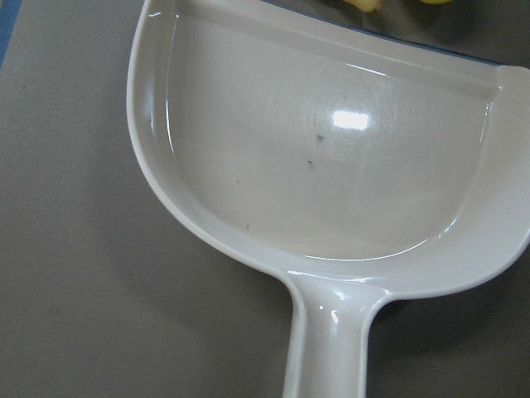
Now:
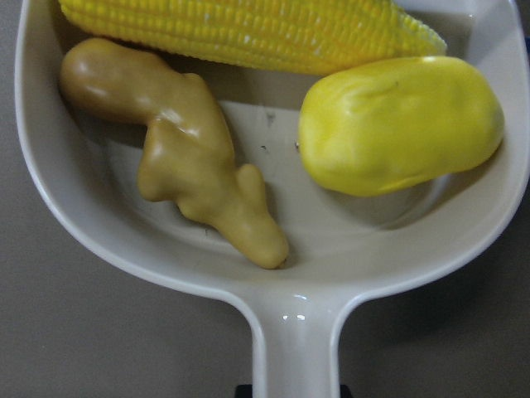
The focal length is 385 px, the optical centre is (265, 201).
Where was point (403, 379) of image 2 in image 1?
[464, 366]
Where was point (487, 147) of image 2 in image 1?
out of view
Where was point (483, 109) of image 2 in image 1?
out of view
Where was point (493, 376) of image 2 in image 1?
out of view
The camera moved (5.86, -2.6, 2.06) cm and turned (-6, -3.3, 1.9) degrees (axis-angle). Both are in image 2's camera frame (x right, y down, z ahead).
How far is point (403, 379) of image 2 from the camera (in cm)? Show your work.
Match in image 1: (464, 366)
Lens distortion: small
Without the rotation = (464, 366) rotated by (6, 3.3, -1.9) degrees = (489, 318)
Disparity in x = 489 - 403 = 86 px
Pixels from centre = 489 - 265 = 224 px
Depth = (focal length * move right - pixels from centre * move ahead) / disparity = (385 * 5.86 - 224 * 2.06) / 86 = (2256.1 - 461.44) / 86 = 1794.66 / 86 = 20.9 cm
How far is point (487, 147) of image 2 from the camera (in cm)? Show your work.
Match in image 1: out of view, so can't triangulate
Estimated depth: about 16.4 cm
